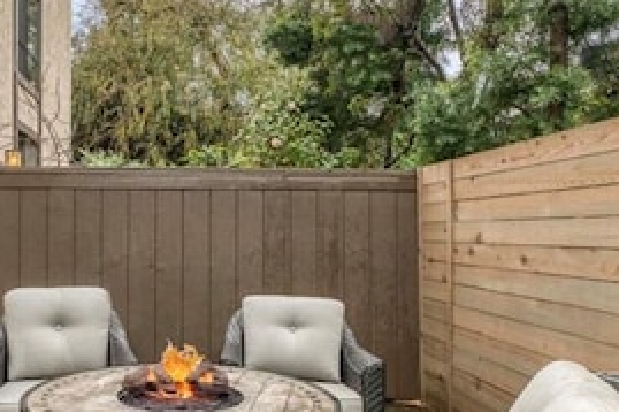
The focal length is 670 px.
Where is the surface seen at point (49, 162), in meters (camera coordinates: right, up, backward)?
(-4.30, 0.72, -10.49)

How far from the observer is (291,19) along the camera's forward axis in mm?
9417

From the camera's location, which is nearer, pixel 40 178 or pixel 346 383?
pixel 346 383

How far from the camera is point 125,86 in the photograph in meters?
13.7

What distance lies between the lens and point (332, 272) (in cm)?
488

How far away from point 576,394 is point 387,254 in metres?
3.35

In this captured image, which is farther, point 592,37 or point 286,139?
point 286,139

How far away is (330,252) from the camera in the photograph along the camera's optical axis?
488 cm

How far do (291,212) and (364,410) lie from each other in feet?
6.30

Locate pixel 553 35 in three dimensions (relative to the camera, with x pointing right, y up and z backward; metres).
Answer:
(2.00, 1.44, -6.28)

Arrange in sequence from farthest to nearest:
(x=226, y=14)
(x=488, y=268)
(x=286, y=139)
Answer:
1. (x=226, y=14)
2. (x=286, y=139)
3. (x=488, y=268)

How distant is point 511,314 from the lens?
379cm

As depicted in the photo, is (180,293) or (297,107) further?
(297,107)

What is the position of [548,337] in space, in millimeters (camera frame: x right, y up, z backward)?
(1097, -632, -3461)

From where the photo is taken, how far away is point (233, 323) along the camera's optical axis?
366 centimetres

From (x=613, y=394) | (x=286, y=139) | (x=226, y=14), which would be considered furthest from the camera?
(x=226, y=14)

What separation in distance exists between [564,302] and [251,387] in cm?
158

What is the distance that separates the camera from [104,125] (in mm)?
14159

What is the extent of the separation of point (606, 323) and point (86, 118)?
12887 millimetres

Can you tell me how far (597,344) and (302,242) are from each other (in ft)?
7.10

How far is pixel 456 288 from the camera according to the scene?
14.4ft

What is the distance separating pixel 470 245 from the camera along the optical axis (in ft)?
13.9

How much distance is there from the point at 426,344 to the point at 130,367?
2.43 metres
